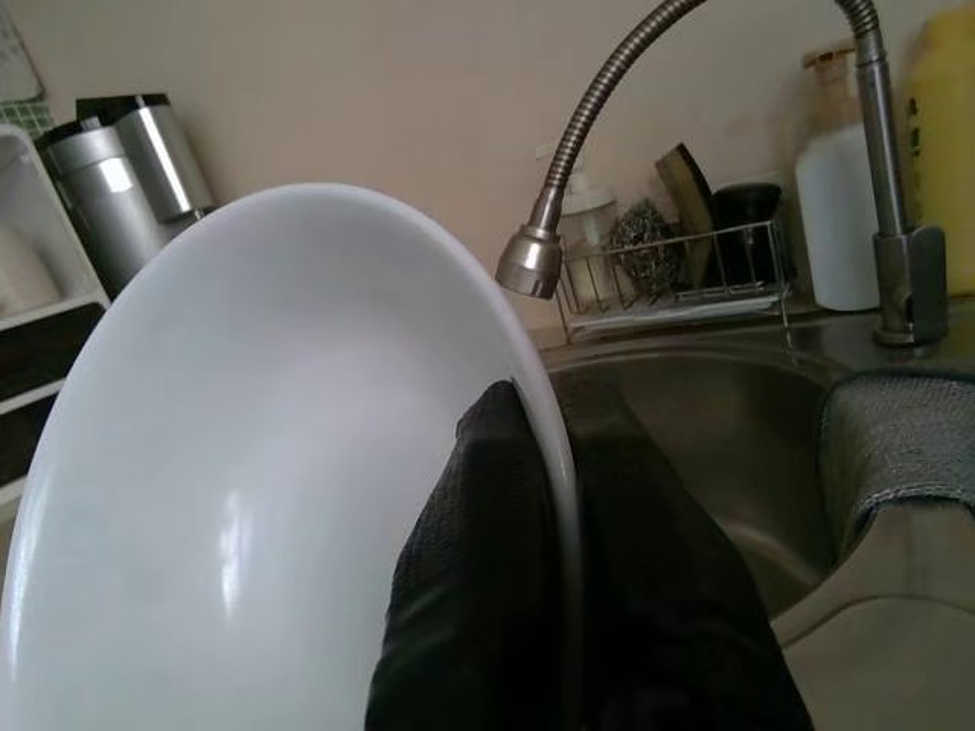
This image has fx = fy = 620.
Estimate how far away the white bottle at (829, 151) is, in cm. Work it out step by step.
Actual span ≈ 18.5 cm
Opposite edges: (817, 54), (851, 310)
Span in pixels = √((851 − 817)² + (310 − 54)²) = 258 px
Distance from the camera = focal length × actual span ÷ span in pixels = 620 × 18.5 ÷ 258 = 44.5 cm
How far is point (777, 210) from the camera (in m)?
0.490
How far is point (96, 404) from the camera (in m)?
0.136
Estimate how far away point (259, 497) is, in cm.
14.6
